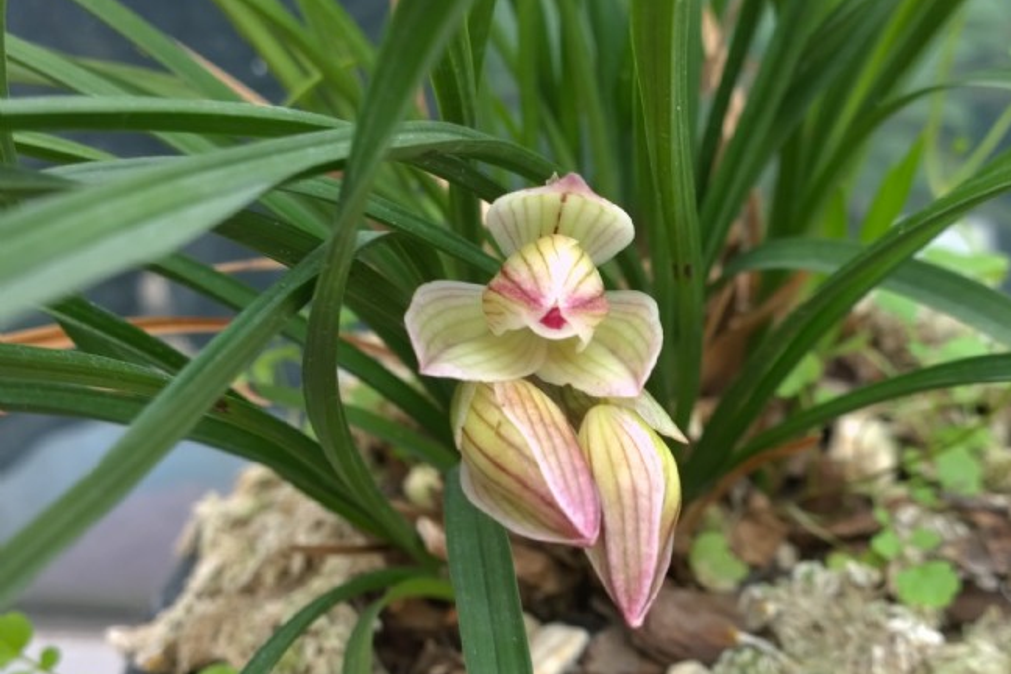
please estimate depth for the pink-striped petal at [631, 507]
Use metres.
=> around 0.193 metres
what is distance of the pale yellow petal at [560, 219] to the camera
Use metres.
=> around 0.199 metres
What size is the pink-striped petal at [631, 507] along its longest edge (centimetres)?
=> around 3.1 centimetres
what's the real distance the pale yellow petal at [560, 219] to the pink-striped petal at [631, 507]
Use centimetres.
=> around 4.3 centimetres
